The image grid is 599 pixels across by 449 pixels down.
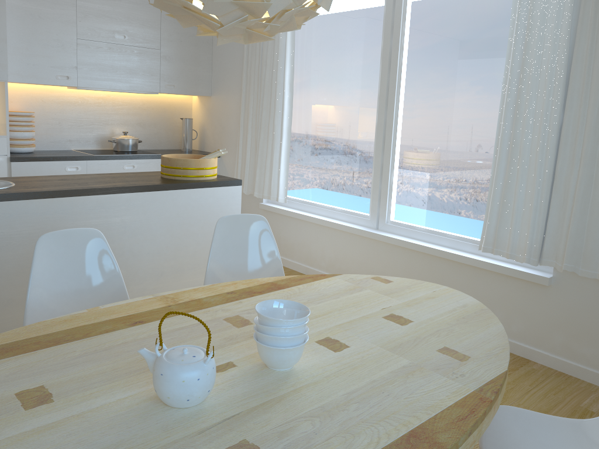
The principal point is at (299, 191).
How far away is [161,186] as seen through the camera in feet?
10.2

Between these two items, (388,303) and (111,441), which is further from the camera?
(388,303)

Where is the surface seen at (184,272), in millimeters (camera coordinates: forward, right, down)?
(3304, -734, 517)

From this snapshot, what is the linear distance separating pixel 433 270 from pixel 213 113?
3006 mm

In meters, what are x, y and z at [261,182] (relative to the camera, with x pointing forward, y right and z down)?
(4.81, -0.35, -0.09)

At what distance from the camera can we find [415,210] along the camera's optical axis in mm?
3829

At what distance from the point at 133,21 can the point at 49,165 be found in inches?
61.8

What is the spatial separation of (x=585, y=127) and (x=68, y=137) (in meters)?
4.38

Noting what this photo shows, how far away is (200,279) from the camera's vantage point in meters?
3.40

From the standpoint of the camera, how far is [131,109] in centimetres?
538

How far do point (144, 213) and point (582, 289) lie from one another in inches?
100

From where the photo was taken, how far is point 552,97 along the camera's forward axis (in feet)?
9.48

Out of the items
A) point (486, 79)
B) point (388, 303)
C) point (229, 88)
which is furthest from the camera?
point (229, 88)

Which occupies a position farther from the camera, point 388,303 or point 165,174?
point 165,174

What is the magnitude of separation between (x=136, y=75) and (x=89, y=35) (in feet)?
1.77

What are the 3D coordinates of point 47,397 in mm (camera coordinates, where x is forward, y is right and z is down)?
(1206, -588, 479)

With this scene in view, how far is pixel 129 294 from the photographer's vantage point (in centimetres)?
307

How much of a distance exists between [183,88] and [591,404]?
4356 mm

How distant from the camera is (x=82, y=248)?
7.00ft

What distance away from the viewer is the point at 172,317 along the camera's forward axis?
170 cm

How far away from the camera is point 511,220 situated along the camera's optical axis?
10.1 ft

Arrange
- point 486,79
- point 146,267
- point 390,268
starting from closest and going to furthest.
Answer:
point 146,267
point 486,79
point 390,268

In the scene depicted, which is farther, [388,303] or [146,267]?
[146,267]
